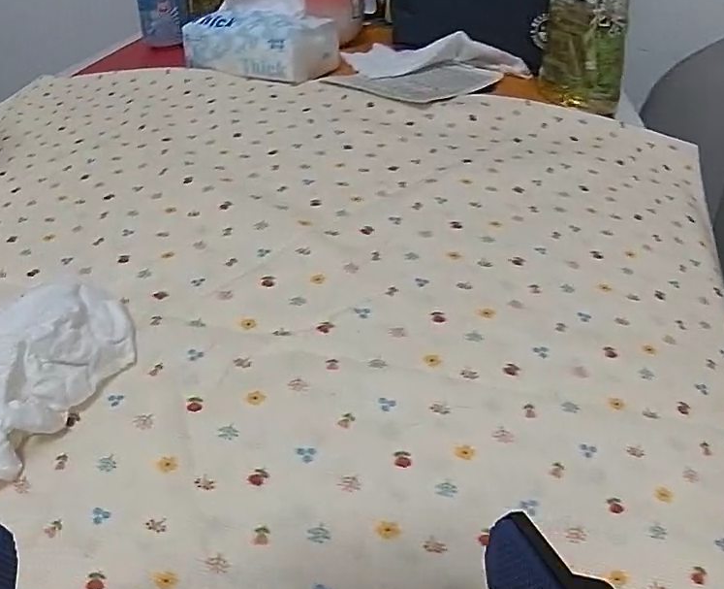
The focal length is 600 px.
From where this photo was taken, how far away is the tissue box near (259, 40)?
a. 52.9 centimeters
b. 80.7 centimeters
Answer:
a
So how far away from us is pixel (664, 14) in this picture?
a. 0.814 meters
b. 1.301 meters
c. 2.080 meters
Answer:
a
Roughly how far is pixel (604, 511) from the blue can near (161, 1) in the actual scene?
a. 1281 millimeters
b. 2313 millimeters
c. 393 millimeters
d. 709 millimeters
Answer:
d
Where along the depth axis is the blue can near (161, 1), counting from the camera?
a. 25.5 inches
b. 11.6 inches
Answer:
a
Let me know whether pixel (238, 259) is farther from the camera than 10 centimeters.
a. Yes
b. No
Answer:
a
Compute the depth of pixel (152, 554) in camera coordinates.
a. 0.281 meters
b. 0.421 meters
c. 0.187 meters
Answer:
c
